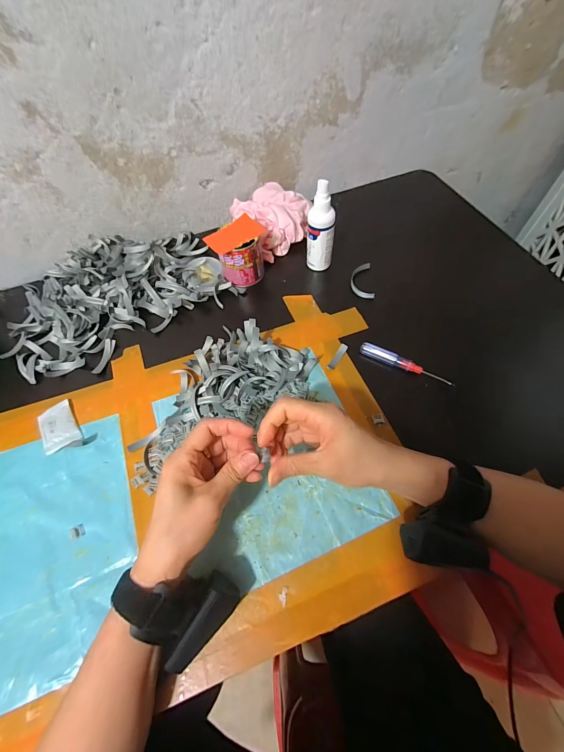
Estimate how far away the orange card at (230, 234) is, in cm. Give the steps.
Opposite edges: (211, 250), (257, 222)
Real size parallel to the image plane ~ 7.8 cm
Size in pixels = sqrt((257 - 211)**2 + (250 - 222)**2) = 54 px
Focal length ~ 300 px
Distance from the camera = focal length * real size / size in pixels = 300 * 7.8 / 54 = 43.3 cm
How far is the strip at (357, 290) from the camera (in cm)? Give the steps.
Opposite edges: (363, 263), (369, 300)
Real size parallel to the image plane ~ 5.8 cm
Size in pixels = sqrt((369 - 363)**2 + (300 - 263)**2) = 37 px
Distance from the camera = focal length * real size / size in pixels = 300 * 5.8 / 37 = 47.0 cm
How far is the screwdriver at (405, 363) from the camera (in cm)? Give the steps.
Opposite edges: (360, 347), (452, 384)
Real size parallel to the image plane ~ 13.0 cm
Size in pixels = sqrt((452 - 360)**2 + (384 - 347)**2) = 99 px
Distance from the camera = focal length * real size / size in pixels = 300 * 13.0 / 99 = 39.4 cm
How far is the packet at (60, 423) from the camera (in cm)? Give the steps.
Opposite edges: (49, 408), (65, 447)
Real size parallel to the image plane ~ 5.4 cm
Size in pixels = sqrt((65 - 49)**2 + (447 - 408)**2) = 42 px
Distance from the camera = focal length * real size / size in pixels = 300 * 5.4 / 42 = 38.6 cm
